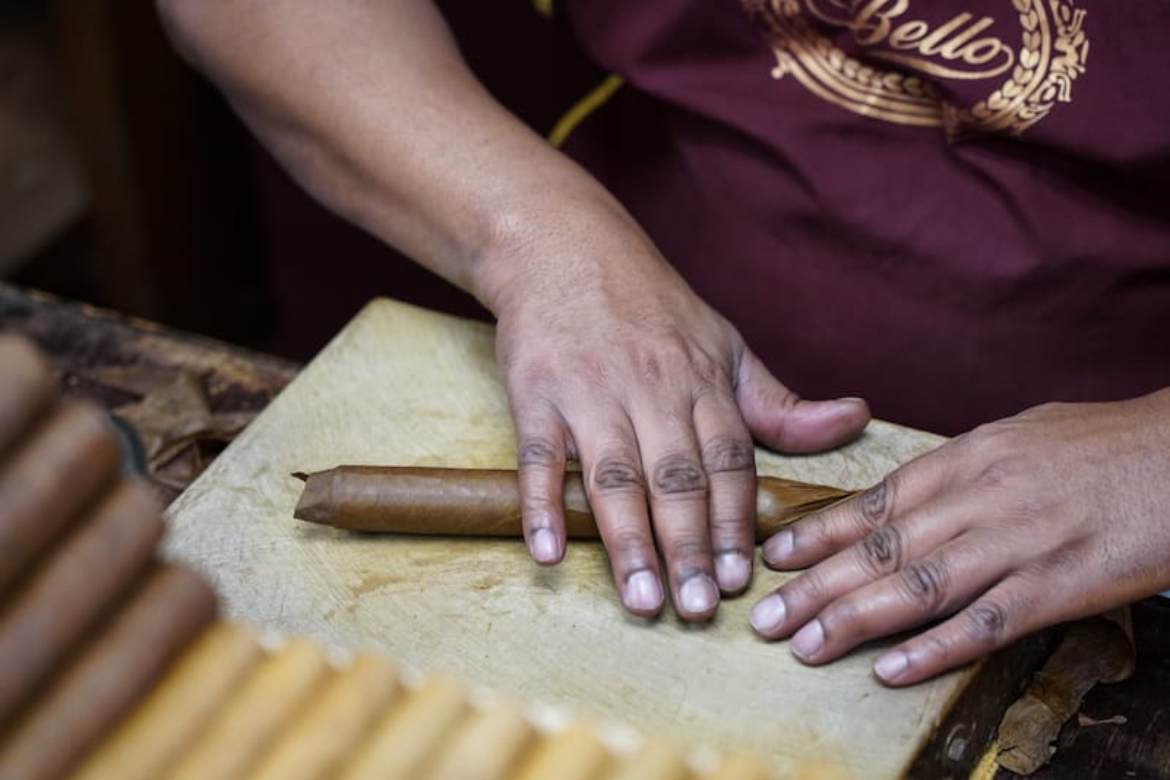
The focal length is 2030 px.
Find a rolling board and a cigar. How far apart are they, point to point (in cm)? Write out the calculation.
Rolling board: pixel (533, 603), depth ≈ 77.9 cm
Cigar: pixel (495, 501), depth ≈ 79.1 cm
Offset across the image ≈ 4.1 cm
Depth offset = 79.1 − 77.9 = 1.2 cm
Straight-line distance = √(offset across the image² + depth offset²) = √(4.1² + 1.2²) = 4.3 cm
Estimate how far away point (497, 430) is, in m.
0.87
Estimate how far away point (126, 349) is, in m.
1.00
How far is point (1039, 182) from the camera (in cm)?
89.6
